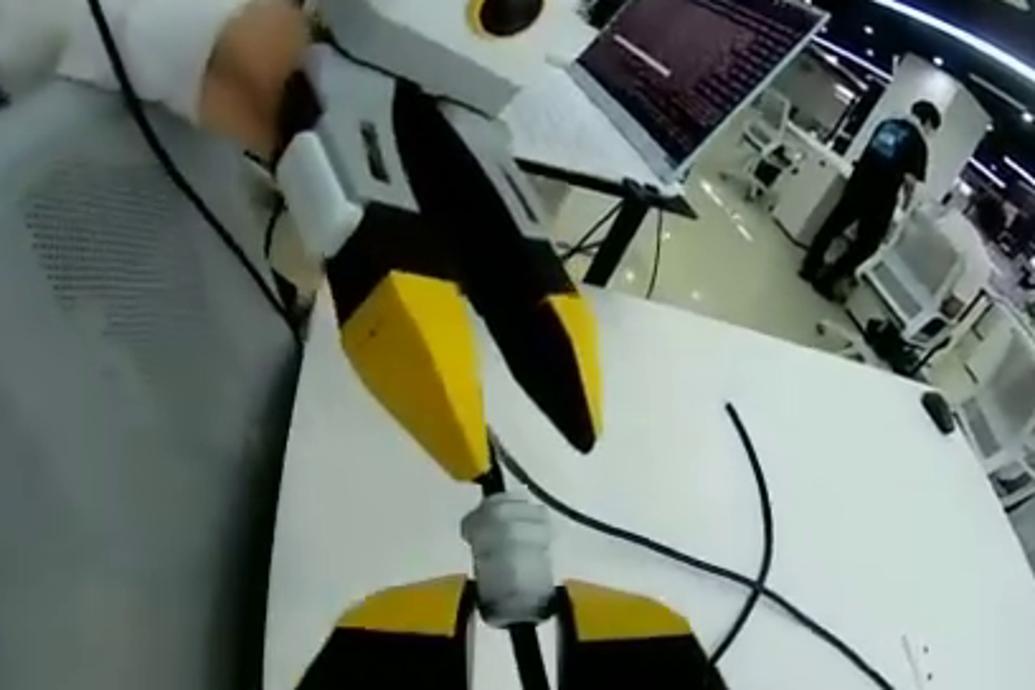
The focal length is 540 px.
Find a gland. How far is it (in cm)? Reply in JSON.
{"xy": [508, 549], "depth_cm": 11.9}
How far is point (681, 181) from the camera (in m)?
0.519
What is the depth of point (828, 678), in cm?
33.1
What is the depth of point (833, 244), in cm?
314.9
